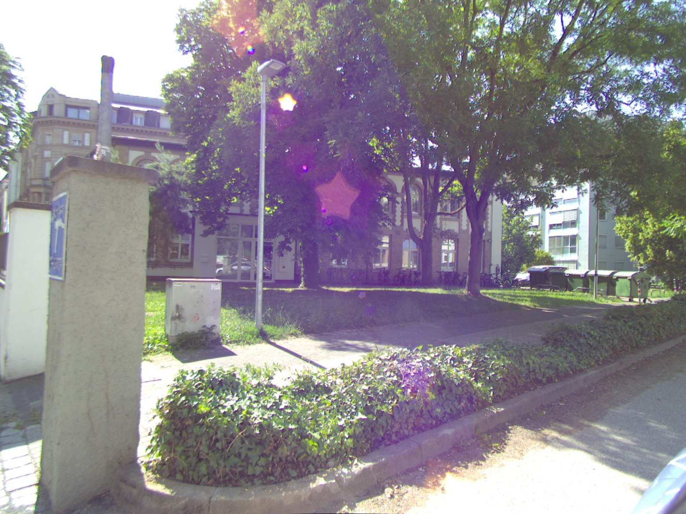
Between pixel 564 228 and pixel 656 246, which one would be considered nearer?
pixel 656 246

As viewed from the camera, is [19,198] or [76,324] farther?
[19,198]

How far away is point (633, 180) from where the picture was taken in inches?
331

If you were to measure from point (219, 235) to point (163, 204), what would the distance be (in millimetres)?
7753

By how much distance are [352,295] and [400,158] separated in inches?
322

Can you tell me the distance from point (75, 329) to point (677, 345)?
1086cm

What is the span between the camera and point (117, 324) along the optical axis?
735 centimetres

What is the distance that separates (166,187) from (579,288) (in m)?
21.1

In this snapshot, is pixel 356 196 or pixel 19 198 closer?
pixel 356 196

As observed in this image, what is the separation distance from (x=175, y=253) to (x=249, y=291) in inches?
430

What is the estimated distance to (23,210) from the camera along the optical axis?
54185mm

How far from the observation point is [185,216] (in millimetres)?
21569

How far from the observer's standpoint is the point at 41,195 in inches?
1816

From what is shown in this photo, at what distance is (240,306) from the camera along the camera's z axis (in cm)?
1036

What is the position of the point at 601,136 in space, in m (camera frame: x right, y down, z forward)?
(4.52, -2.03, 7.43)

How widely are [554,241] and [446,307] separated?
5040 cm

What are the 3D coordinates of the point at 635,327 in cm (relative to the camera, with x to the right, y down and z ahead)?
(496, 115, 725)

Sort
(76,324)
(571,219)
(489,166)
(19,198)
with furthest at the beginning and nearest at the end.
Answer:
(19,198) → (571,219) → (489,166) → (76,324)

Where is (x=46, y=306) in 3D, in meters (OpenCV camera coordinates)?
(-6.54, 1.05, 9.38)

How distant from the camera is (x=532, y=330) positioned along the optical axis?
883 centimetres

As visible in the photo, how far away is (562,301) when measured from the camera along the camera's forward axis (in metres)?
15.6

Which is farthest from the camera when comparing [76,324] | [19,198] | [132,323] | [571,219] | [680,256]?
[19,198]

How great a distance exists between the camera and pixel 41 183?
151 feet
